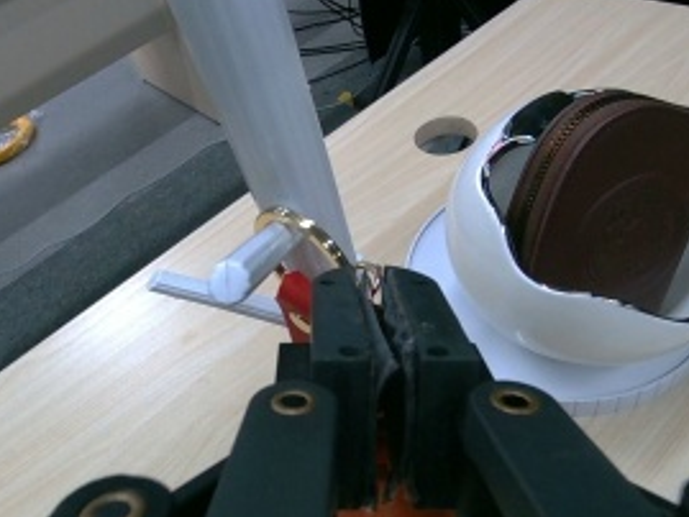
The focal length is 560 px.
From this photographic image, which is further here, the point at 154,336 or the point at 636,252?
the point at 154,336

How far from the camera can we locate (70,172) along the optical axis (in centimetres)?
172.4

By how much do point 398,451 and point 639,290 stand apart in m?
0.205

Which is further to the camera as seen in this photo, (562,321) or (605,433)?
(605,433)

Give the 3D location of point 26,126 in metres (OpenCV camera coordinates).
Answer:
(-1.040, -0.432, 1.787)

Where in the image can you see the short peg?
(244, 270)

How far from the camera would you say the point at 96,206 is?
62.59 inches

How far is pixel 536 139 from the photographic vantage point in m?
0.237

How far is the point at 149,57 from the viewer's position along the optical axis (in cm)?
185.1

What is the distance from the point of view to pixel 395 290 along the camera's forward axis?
10.7 centimetres

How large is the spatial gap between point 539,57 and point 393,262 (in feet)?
0.849

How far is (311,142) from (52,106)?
7.410 ft

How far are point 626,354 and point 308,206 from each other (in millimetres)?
191

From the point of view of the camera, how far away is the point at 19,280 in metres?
1.414

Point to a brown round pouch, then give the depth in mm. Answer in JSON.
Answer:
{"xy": [623, 198], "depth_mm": 228}

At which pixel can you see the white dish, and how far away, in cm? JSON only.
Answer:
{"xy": [603, 313], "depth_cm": 22.2}

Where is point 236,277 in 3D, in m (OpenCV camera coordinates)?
(-0.017, 0.003, 0.086)

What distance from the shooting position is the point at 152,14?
54.86 inches

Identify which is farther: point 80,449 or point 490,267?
point 80,449

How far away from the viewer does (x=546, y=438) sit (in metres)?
0.065
